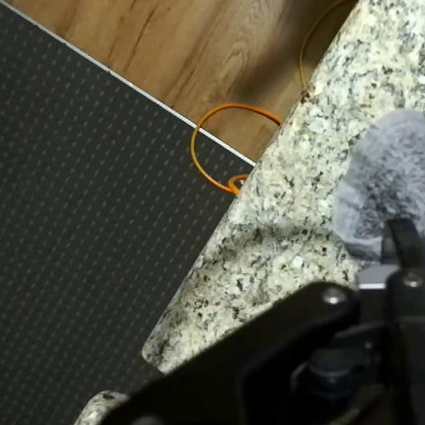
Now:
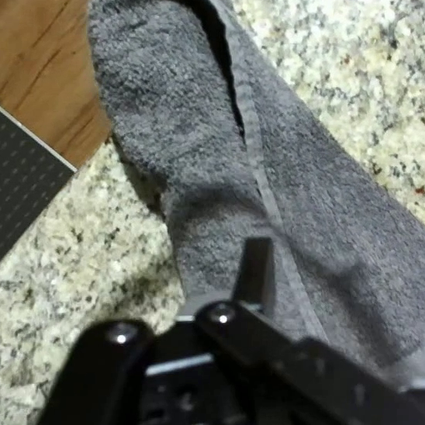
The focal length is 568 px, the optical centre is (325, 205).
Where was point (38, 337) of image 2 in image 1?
[269, 266]
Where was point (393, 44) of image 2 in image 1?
out of view
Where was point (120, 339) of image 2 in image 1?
on the gripper
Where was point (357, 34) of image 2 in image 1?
out of view
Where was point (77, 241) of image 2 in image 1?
[290, 186]
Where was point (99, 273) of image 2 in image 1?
[310, 210]
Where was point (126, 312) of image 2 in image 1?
[336, 240]
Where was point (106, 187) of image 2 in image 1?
[308, 139]
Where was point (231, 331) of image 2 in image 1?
on the gripper
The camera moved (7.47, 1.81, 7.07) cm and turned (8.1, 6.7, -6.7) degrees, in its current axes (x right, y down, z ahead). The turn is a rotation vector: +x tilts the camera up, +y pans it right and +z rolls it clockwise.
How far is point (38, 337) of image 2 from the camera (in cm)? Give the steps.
In image 1: (269, 266)
Lens distortion: small
With the camera's turn undone = (269, 266) rotated by (-8.1, -6.7, 6.7) degrees = (187, 340)
Disparity in x = 187 - 38 = 149 px
Pixels from centre = 187 - 325 = -138 px
Depth = (focal length * move right - pixels from centre * move ahead) / disparity = (568 * 7.47 - (-138) * 7.07) / 149 = (4242.96 - (-975.66)) / 149 = 5218.62 / 149 = 35.0 cm
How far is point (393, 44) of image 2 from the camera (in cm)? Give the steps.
In image 1: out of view, so can't triangulate
Estimated depth ~ 35.0 cm
